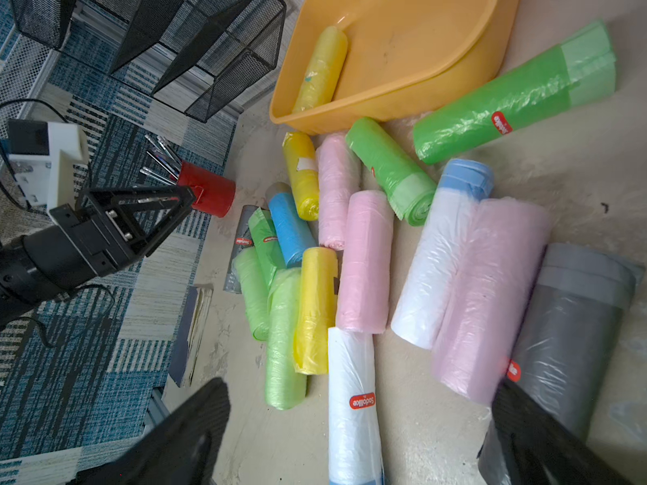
In pixel coordinates with the origin at the top-left and y increasing downward, which has the larger y value: the white roll at (355, 441) or the yellow roll at (320, 261)? the white roll
In a Cartesian frame with y pointing up over the image, would subtracting the y of the white roll at (355, 441) from the y of the yellow roll at (320, 261) give a negative or positive number? positive
